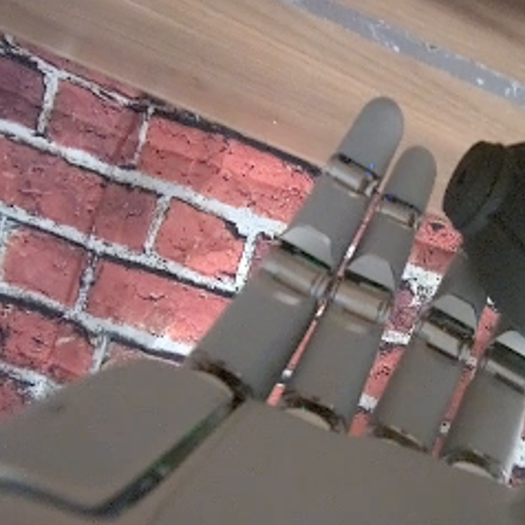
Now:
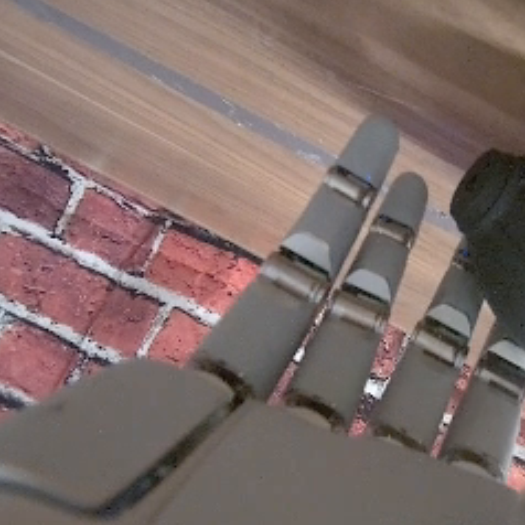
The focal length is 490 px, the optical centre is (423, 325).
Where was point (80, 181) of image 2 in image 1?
[52, 73]
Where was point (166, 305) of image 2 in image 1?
[164, 196]
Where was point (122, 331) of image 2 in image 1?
[125, 227]
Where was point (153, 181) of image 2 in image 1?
[127, 61]
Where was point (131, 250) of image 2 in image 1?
[118, 143]
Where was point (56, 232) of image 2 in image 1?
[39, 130]
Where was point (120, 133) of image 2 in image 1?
[85, 3]
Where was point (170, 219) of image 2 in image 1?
[152, 105]
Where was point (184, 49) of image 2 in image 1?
out of view
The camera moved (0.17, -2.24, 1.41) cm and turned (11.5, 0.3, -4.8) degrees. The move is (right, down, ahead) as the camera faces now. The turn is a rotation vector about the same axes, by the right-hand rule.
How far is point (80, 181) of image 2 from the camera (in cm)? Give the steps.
Same point in image 1: (52, 73)
Lens distortion: small, but non-square pixels can throw off triangulation
Depth ≈ 50.7 cm
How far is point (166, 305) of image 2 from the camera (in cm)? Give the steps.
Same point in image 1: (164, 196)
Lens distortion: small, but non-square pixels can throw off triangulation
Depth ≈ 49.2 cm
